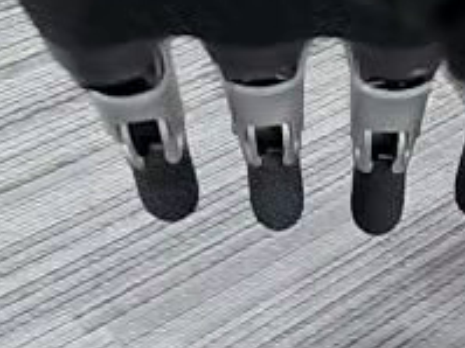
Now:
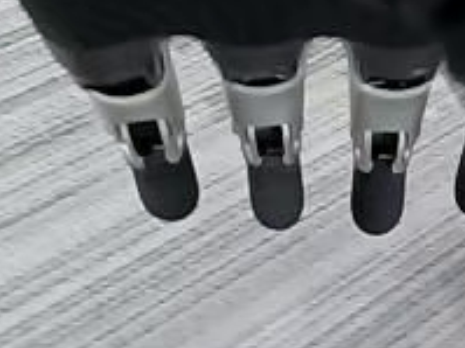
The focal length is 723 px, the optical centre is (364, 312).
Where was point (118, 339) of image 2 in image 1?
[114, 309]
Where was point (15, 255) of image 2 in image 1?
[15, 220]
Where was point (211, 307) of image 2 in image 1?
[207, 280]
